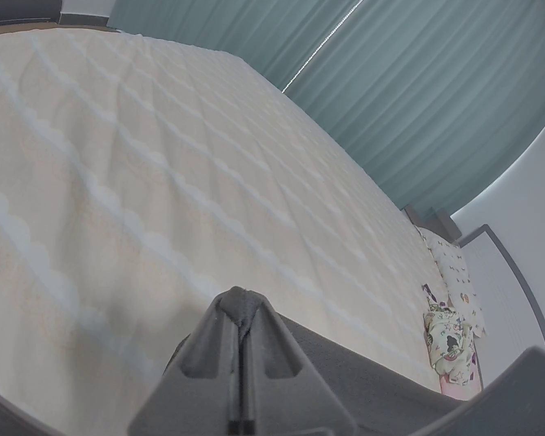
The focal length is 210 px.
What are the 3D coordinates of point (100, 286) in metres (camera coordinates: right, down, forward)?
(-0.114, 0.052, 0.115)

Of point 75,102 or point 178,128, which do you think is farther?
point 178,128

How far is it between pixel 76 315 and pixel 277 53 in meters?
1.543

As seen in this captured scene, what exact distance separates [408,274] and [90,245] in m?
0.762

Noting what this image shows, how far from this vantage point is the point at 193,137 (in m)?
0.275

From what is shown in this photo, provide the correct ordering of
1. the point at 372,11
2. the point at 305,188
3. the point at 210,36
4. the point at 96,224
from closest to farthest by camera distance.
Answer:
1. the point at 96,224
2. the point at 305,188
3. the point at 372,11
4. the point at 210,36

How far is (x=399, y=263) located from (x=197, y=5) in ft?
6.140

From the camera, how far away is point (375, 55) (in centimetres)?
104.5

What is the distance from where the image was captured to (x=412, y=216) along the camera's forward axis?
1.578 meters

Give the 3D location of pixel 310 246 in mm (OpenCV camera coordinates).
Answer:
(58, 44, 328)

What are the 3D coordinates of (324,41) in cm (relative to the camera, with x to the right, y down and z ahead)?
(36.7, -107.6, 105.0)

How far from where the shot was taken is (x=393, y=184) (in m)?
1.561

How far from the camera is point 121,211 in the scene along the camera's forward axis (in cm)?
15.1

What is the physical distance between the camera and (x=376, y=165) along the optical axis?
1488 millimetres

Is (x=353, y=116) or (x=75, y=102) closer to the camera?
(x=75, y=102)

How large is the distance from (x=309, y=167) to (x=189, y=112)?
12.72 inches

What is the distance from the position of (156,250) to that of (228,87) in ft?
1.707

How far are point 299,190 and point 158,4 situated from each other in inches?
74.10

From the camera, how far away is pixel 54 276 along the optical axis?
0.091m

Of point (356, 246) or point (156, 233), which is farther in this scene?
point (356, 246)

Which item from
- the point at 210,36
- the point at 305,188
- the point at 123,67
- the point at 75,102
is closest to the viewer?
the point at 75,102

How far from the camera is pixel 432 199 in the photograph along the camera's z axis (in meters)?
1.598

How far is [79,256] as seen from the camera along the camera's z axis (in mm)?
110
